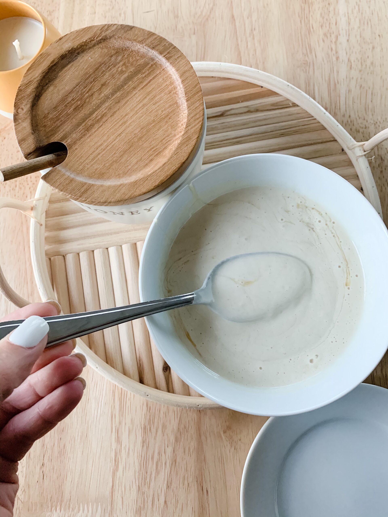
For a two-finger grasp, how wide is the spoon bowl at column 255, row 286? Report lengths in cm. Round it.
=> 4 centimeters
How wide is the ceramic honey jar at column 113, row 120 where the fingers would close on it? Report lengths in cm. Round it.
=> 11 centimeters
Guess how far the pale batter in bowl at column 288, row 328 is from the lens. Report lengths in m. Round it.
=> 0.32 meters
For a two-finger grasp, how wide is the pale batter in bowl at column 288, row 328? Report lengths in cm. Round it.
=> 12 centimeters
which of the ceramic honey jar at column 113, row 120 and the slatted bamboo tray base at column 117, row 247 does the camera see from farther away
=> The slatted bamboo tray base
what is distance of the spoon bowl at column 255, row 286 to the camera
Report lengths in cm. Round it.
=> 32 centimeters
